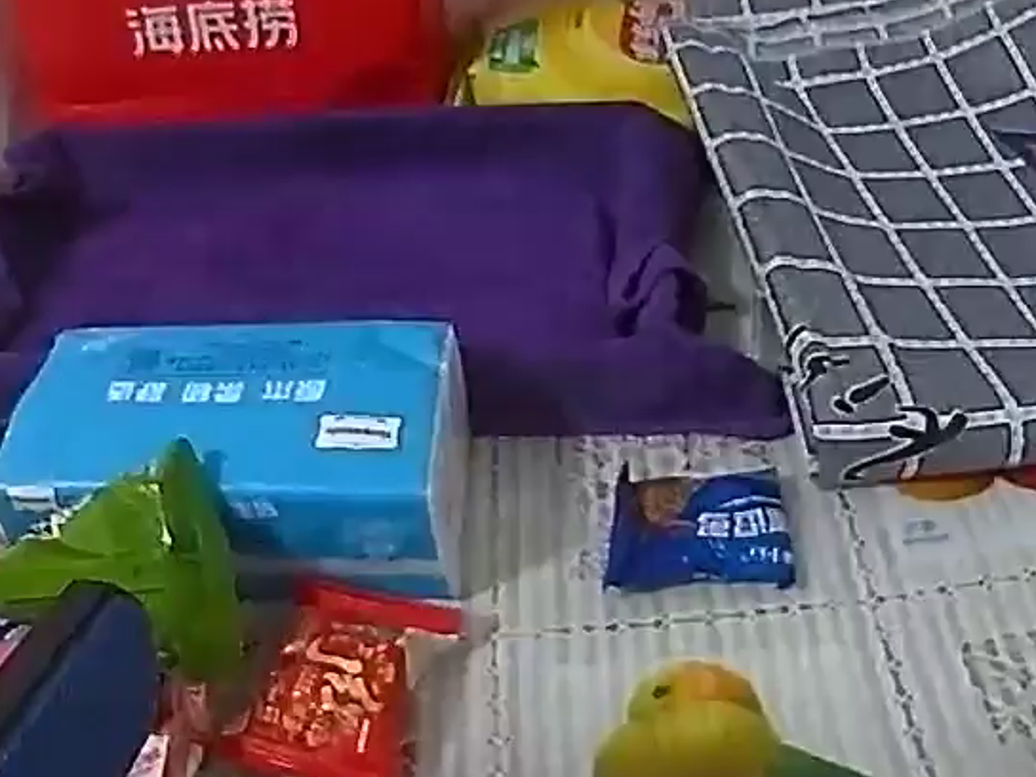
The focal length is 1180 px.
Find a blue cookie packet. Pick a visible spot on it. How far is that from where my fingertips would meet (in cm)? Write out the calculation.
Where the fingertips would meet: at (662, 584), depth ≈ 12.9 cm
Blue cookie packet: at (677, 532), depth ≈ 37.7 cm
Ahead = object depth − fingertip depth = 37.7 − 12.9 = 24.8 cm
Right of the fingertips ≈ 0.7 cm
Down from the fingertips ≈ 5.2 cm
Total distance = √(ahead² + right² + down²) = √(24.8² + 0.7² + 5.2²) = 25.3 cm
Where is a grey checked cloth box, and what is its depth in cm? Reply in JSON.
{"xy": [939, 155], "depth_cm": 55.6}
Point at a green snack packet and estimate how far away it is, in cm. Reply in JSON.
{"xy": [147, 532], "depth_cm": 31.0}
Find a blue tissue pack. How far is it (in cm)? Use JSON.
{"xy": [326, 438], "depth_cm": 35.2}
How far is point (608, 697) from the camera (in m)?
0.34
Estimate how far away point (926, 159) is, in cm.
55.3
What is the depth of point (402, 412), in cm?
36.3
